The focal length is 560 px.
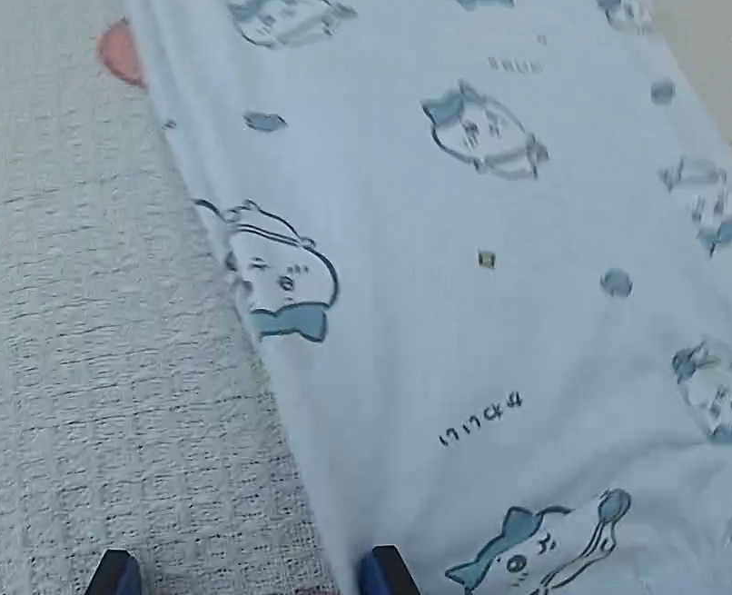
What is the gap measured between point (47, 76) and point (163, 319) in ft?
0.360

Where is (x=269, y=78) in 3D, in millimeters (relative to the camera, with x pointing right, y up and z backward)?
(-28, 74, -174)

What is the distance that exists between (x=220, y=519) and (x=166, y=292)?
0.059 meters

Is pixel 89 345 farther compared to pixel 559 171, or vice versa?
pixel 559 171

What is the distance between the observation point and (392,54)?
0.622 feet

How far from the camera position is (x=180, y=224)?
14.6 cm

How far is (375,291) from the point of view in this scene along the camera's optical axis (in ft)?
0.458

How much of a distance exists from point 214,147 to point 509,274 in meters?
0.091

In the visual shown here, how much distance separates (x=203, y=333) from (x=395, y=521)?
6.5cm

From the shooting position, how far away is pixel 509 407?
0.134 m

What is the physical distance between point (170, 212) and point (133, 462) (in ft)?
0.228

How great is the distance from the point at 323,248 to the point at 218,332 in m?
0.034

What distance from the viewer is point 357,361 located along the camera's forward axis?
13.1 cm

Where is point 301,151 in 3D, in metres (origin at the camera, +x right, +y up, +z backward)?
(-0.017, 0.043, -0.158)

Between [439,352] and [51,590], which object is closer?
[51,590]

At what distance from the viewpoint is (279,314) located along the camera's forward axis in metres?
0.134

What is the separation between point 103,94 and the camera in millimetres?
164

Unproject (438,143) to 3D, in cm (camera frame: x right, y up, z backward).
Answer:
(2.3, 4.8, -16.8)

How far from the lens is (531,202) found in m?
0.166

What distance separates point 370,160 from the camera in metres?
0.158
